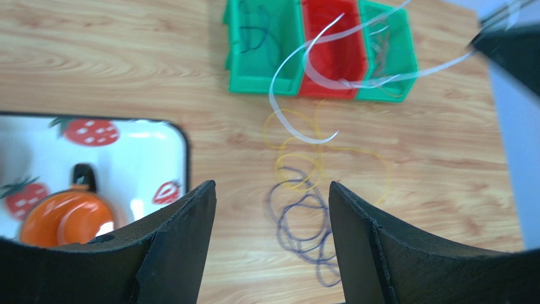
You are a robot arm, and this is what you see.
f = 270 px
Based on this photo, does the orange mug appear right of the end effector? no
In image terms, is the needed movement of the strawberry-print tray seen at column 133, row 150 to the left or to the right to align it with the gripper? right
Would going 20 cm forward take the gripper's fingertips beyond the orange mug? yes
